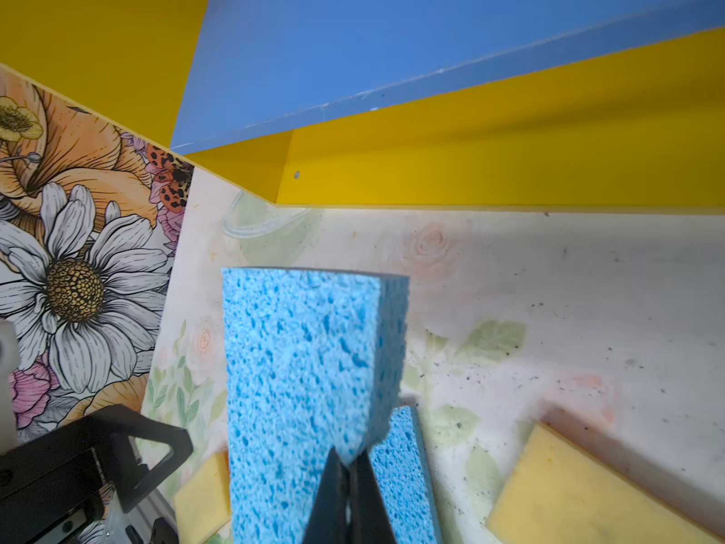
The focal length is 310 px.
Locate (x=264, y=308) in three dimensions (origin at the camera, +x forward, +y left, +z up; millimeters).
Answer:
(100, 33, -12)

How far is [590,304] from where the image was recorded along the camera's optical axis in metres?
0.200

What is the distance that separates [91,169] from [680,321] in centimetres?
76.4

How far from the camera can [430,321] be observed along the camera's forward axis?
0.257 meters

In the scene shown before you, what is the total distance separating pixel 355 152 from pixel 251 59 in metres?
0.130

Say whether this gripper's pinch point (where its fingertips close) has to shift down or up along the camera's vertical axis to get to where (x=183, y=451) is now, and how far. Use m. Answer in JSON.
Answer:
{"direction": "down", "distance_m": 0.049}

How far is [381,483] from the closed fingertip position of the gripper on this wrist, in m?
0.167

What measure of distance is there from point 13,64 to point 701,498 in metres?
0.494

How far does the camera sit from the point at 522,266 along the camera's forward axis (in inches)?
8.91

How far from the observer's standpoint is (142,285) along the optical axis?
1.919ft

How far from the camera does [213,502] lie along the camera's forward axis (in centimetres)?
34.1

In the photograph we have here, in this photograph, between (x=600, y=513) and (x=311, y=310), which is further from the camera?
(x=600, y=513)

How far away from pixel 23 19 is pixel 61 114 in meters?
0.380

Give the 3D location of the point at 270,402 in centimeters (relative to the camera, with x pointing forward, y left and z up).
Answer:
(10.0, 3.1, -4.2)

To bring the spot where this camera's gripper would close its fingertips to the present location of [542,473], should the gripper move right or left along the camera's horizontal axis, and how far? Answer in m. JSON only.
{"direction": "right", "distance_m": 0.111}

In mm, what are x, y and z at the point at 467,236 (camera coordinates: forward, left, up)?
(255, -85, 25)

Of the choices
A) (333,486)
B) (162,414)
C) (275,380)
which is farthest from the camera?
(162,414)

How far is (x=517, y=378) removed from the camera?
212mm

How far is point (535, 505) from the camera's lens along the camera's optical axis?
17.6 cm

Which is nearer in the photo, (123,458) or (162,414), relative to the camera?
(123,458)

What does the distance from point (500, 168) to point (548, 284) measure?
0.088 metres

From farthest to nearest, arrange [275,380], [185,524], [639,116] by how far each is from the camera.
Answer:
1. [185,524]
2. [639,116]
3. [275,380]

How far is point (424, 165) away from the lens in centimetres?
27.8

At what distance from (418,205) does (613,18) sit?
0.184m

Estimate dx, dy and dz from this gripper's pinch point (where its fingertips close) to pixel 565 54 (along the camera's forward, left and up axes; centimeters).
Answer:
(0.9, -6.8, 11.8)

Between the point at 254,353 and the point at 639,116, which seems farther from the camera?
the point at 639,116

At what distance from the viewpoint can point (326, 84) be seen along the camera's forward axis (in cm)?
16.8
